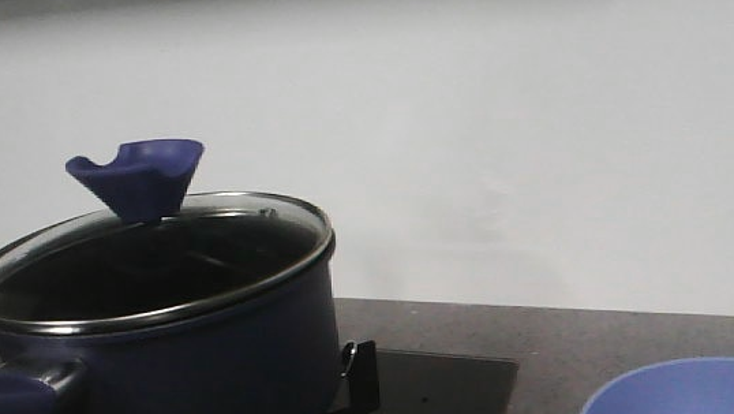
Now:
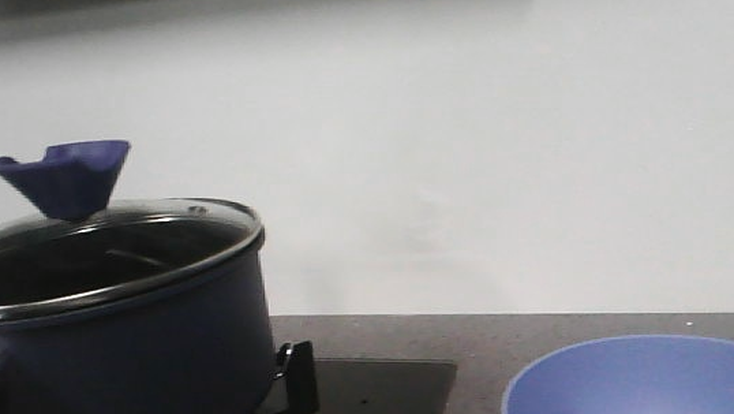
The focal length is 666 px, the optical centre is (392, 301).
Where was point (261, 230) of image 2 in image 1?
[332, 236]
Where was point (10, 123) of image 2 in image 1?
[78, 99]
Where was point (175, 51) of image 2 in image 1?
[242, 29]
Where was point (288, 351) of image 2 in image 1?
[352, 351]
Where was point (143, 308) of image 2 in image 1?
[219, 322]
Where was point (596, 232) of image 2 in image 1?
[671, 228]
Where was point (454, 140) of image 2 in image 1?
[525, 127]
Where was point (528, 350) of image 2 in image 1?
[593, 350]
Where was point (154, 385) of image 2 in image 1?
[227, 397]
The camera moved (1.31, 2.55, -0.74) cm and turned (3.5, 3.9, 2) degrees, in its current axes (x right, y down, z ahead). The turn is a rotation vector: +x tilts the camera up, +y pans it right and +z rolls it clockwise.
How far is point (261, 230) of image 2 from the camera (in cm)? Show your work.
Match in image 1: (332, 236)
Lens distortion: small
With the camera's turn undone = (332, 236) rotated by (-3.5, -3.9, -2) degrees = (285, 279)
Disparity in y = 279 - 230 = 49 px
Pixels from centre = 279 - 301 = -22 px
Depth = (focal length · move down - pixels from centre · move ahead) / disparity = (666 · 2.55 - (-22) · (-0.74)) / 49 = (1698.3 - 16.28) / 49 = 1682.02 / 49 = 34.3 cm
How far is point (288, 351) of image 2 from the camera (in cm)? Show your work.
Match in image 1: (352, 351)
Lens distortion: small
With the camera's turn undone = (352, 351) rotated by (-3.5, -3.9, -2) degrees = (308, 395)
Disparity in y = 395 - 351 = 44 px
Pixels from centre = 395 - 301 = 94 px
Depth = (focal length · move down - pixels from centre · move ahead) / disparity = (666 · 2.55 - 94 · (-0.74)) / 44 = (1698.3 - (-69.56)) / 44 = 1767.86 / 44 = 40.2 cm
